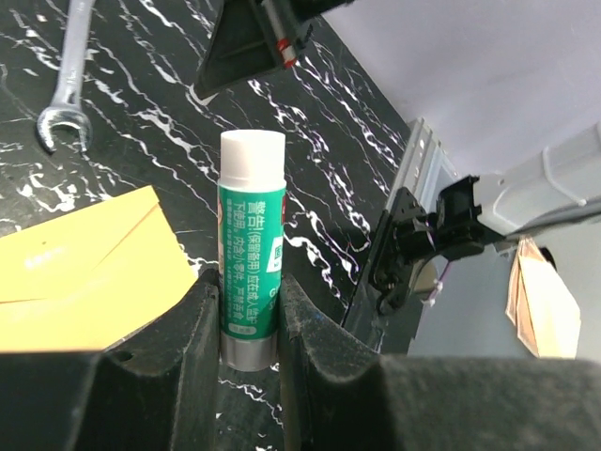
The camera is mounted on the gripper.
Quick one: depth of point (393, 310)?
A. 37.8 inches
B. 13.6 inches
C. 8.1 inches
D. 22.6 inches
D
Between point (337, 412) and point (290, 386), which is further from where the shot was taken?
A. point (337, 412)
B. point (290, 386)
B
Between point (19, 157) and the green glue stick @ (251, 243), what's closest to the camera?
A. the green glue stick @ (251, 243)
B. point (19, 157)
A
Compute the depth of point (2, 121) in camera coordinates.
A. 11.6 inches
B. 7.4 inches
A
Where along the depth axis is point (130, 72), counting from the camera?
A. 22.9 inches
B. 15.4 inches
B
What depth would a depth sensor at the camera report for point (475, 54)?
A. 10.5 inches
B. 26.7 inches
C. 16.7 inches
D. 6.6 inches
B
